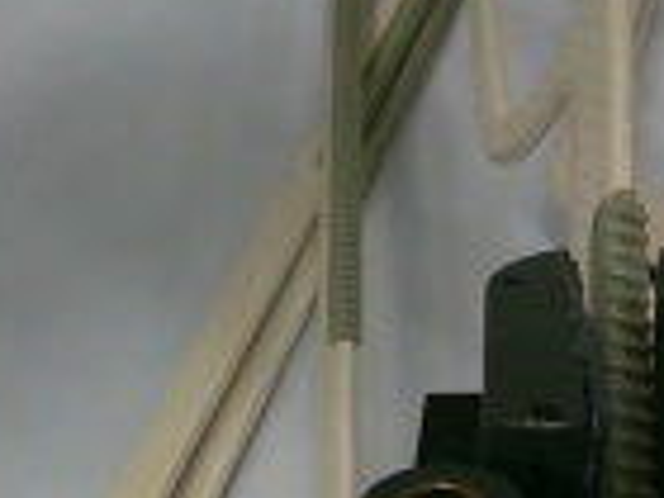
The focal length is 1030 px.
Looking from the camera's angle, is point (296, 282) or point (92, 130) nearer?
point (296, 282)

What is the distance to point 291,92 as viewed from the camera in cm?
25.4

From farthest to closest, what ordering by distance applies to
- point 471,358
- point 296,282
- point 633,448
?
point 296,282
point 471,358
point 633,448

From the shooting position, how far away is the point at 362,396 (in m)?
0.196

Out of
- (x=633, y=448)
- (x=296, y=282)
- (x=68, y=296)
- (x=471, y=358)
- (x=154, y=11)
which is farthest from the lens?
(x=154, y=11)

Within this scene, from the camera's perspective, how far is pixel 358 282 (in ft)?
0.692

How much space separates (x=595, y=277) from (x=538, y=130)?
0.111 m

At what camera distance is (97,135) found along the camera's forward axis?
26.9 centimetres

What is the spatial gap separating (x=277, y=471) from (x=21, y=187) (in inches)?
4.44

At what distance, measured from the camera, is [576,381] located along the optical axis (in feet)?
0.260

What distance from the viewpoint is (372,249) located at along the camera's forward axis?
21.6 centimetres

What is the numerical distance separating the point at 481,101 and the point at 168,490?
4.10 inches

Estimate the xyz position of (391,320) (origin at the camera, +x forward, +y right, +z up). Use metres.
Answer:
(0.204, 0.012, -0.014)

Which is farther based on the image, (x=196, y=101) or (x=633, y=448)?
(x=196, y=101)

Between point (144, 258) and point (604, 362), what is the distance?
16.1 centimetres

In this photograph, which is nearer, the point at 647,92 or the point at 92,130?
the point at 647,92

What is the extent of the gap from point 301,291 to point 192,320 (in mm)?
26

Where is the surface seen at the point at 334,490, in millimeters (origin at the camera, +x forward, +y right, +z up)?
(185, 1, -43)

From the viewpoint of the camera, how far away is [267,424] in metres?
0.200

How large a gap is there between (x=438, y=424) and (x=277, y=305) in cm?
12.7

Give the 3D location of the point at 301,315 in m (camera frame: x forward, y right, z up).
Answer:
(0.210, -0.005, -0.013)

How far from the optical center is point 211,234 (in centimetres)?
23.5

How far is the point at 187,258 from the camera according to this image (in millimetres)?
234
